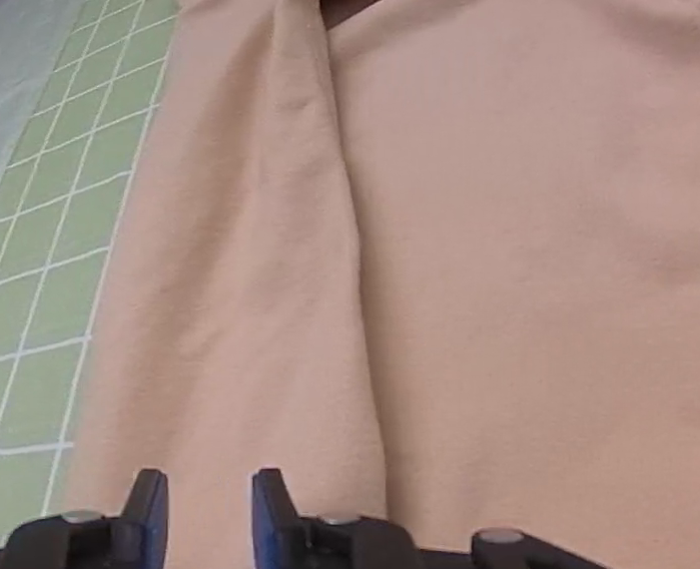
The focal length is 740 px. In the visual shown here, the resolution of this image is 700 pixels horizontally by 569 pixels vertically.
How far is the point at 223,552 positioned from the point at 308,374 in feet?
0.180

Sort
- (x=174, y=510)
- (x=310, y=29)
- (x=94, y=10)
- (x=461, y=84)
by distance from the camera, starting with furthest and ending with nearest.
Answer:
(x=94, y=10) → (x=310, y=29) → (x=461, y=84) → (x=174, y=510)

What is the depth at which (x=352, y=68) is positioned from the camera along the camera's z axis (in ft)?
0.984

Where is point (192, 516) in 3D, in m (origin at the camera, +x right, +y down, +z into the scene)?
(-0.043, 0.066, 0.201)

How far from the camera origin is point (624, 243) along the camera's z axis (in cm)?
20.4

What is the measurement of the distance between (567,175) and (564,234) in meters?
0.023

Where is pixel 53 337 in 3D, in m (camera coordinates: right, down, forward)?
(-0.120, 0.022, 0.286)

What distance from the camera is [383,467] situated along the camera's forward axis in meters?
0.185

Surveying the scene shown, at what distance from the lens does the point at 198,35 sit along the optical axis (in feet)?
1.140

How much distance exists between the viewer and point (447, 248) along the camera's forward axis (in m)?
0.229

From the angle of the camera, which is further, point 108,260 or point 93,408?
point 108,260

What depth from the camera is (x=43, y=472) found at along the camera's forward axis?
244 millimetres

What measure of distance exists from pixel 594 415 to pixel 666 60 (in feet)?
0.427

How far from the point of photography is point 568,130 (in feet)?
0.777

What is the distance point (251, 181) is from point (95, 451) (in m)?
0.117

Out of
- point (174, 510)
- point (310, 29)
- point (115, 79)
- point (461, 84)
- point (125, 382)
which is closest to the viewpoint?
point (174, 510)

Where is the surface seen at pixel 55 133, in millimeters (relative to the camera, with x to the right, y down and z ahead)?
(-165, -88, 394)

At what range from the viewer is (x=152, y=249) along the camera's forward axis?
26.1cm

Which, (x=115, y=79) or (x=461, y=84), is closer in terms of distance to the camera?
(x=461, y=84)

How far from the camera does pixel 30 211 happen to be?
35.5cm

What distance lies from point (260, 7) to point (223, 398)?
0.198 meters

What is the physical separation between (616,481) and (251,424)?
10.4 cm
